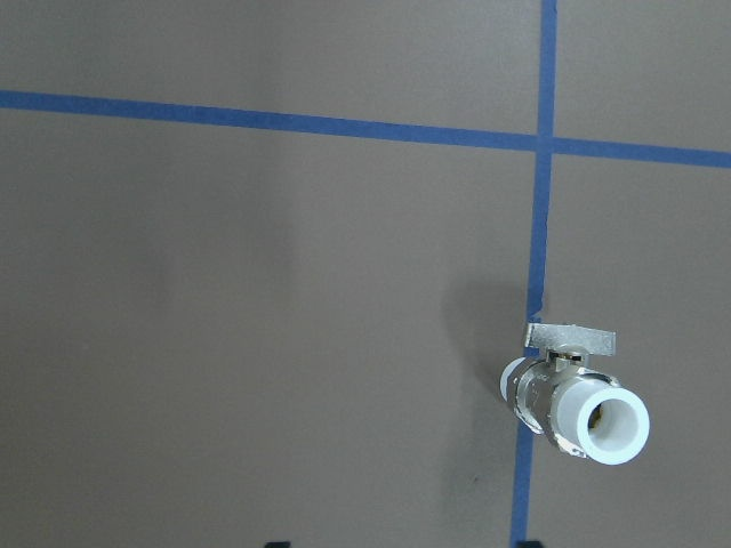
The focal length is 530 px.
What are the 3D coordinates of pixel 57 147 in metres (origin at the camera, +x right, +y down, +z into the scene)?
(-0.178, -0.074, 0.305)

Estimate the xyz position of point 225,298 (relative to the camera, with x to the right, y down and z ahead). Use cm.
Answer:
(-8.2, 1.3, 31.3)

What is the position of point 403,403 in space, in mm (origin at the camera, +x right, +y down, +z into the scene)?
(23, 77, 321)

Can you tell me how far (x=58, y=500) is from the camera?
30.6 cm

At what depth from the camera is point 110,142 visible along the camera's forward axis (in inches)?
12.10

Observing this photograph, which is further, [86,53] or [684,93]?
[684,93]

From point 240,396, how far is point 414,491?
0.12 metres

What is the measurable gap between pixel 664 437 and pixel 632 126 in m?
0.20

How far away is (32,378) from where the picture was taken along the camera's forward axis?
0.30m

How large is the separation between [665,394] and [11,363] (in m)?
0.40

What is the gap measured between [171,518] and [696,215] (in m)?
0.37

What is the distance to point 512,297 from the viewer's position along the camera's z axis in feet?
1.07

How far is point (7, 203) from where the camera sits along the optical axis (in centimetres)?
30.3

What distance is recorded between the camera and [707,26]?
1.100 feet

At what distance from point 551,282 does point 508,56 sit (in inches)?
5.58

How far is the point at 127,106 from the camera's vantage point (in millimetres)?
308

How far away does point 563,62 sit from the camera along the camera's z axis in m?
0.33

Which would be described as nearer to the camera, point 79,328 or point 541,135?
point 79,328

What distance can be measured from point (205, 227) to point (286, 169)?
0.193 feet

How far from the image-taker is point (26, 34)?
0.996 ft
